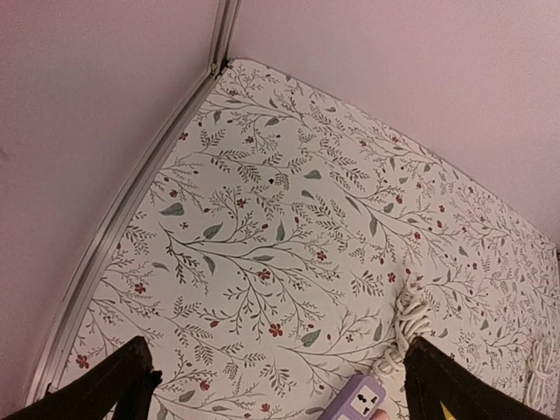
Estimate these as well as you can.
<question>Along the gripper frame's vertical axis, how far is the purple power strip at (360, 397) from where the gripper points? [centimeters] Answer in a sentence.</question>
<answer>The TCP, moving up or down in the gripper's own frame to center on the purple power strip at (360, 397), needs to go 27.8cm down.</answer>
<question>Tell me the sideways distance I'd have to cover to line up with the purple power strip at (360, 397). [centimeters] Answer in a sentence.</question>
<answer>Compared with the fingertips, the purple power strip at (360, 397) sits off to the side by 10.8cm right.</answer>
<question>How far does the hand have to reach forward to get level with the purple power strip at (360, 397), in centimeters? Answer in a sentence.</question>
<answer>Along where the gripper points, the separation between its tips and the purple power strip at (360, 397) is 12.8cm.</answer>
